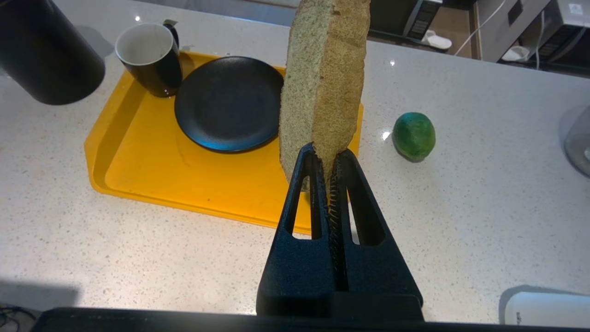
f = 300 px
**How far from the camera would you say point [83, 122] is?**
The camera is 52.6cm from point [83, 122].

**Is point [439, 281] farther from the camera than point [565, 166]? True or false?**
false

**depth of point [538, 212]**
It's roughly 49.4cm from the lens.

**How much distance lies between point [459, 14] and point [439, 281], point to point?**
Around 220.0cm.

